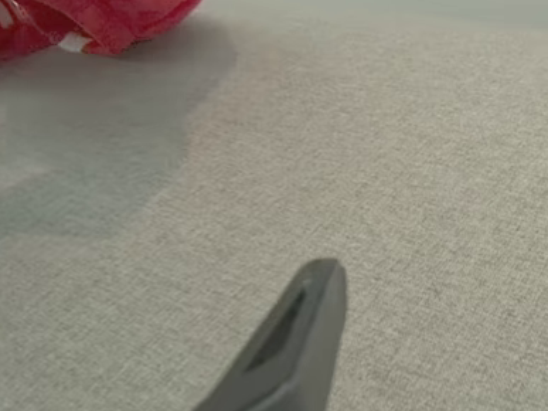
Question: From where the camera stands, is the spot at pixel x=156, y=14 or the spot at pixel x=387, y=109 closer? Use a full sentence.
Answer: Between the spot at pixel x=156, y=14 and the spot at pixel x=387, y=109, the one more in the foreground is the spot at pixel x=387, y=109.

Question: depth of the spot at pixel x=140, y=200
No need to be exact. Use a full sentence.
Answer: The estimated depth of the spot at pixel x=140, y=200 from the camera is 307 millimeters.

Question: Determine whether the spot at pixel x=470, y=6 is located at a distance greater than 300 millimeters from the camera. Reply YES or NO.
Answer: YES

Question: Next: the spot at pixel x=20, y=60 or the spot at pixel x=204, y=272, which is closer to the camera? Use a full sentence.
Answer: Looking at the spot at pixel x=20, y=60 and the spot at pixel x=204, y=272, what sits nearer the lens is the spot at pixel x=204, y=272.

